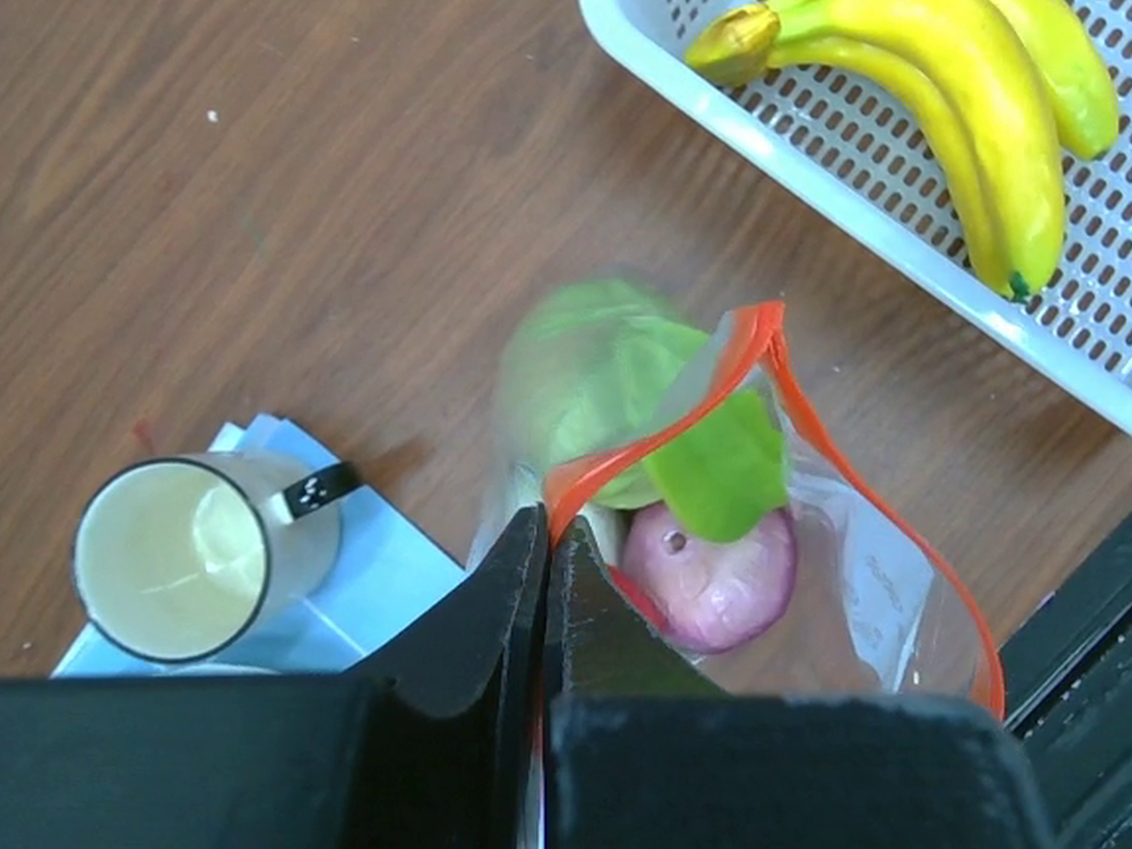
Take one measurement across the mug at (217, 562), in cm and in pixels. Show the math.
Physical size ≈ 8.4 cm
Edges: (217, 452), (217, 651)
Size in pixels = 651 − 452 = 199 px
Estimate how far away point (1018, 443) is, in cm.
38.1
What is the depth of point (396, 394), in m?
0.403
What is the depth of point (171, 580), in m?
0.368
